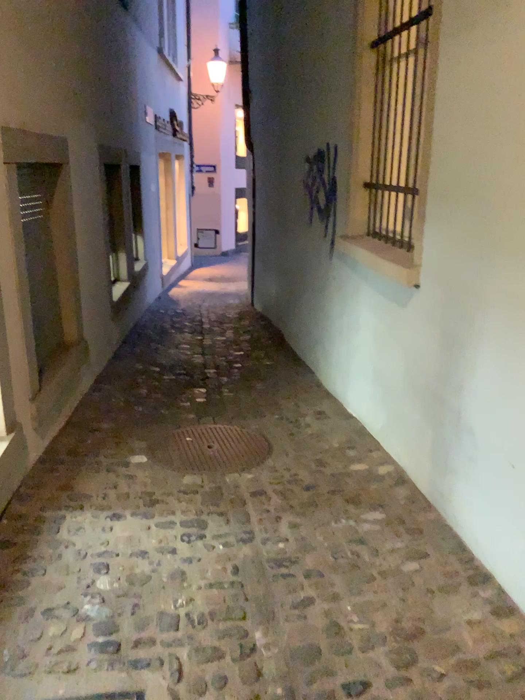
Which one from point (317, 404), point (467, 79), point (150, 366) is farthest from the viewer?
point (150, 366)

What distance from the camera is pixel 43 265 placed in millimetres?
3283

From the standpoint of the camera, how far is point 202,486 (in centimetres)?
285

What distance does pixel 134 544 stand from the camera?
2334mm

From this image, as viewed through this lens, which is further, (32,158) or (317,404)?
(317,404)

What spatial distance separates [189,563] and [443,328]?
141 cm

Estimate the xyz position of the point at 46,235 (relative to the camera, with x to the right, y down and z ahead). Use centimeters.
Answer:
(-124, -62, 336)

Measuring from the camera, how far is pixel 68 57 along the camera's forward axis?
145 inches

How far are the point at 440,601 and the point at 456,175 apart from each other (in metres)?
1.57

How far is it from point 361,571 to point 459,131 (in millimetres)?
1712

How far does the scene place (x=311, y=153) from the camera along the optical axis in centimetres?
452

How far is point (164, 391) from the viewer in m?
4.27

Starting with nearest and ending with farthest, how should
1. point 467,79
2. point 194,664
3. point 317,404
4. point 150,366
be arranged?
point 194,664, point 467,79, point 317,404, point 150,366

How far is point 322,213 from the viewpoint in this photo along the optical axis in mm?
4453

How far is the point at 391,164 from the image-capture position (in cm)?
335

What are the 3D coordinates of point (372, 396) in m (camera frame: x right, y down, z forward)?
(0.65, 0.32, 3.41)

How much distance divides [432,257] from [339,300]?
153 centimetres

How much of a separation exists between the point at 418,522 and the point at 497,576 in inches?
17.8

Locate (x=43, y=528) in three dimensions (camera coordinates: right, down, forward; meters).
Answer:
(-0.90, 0.77, 2.41)

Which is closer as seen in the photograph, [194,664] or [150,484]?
[194,664]

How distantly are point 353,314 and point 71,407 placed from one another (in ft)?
6.15

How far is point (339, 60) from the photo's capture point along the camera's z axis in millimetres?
3936

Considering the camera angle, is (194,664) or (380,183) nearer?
(194,664)
